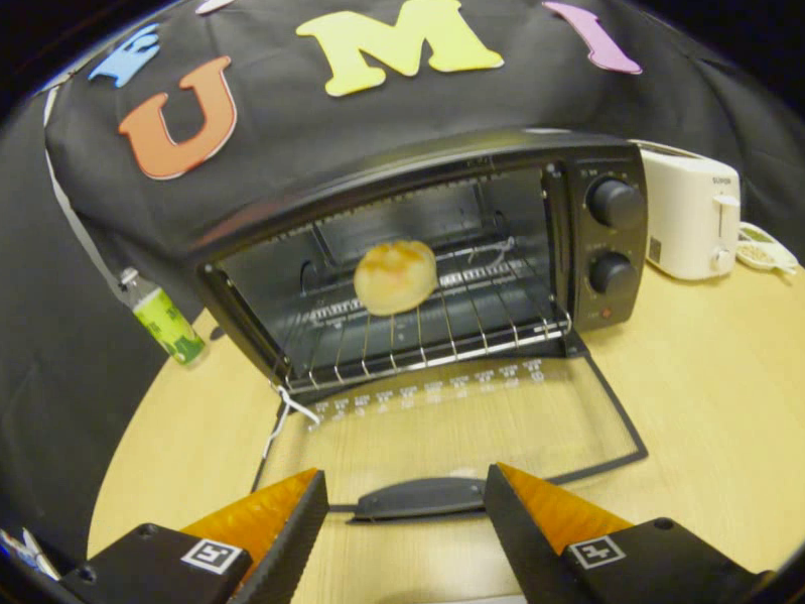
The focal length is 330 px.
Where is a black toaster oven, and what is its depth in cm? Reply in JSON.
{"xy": [610, 229], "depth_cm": 17.5}
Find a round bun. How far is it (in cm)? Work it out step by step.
Location: (396, 276)
Endpoints: (354, 286), (436, 269)
Apparent size = sqrt((436 - 354)^2 + (286 - 269)^2) = 84 px
Actual size ≈ 6.6 cm
Depth = focal length * actual size / apparent size = 330 * 6.6 / 84 = 25.9 cm
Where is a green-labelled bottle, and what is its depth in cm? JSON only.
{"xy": [163, 318], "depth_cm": 37.7}
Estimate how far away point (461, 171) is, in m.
0.157
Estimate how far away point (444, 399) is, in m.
0.262
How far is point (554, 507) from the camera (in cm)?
9.3
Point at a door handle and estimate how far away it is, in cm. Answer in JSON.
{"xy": [419, 499], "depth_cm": 15.4}
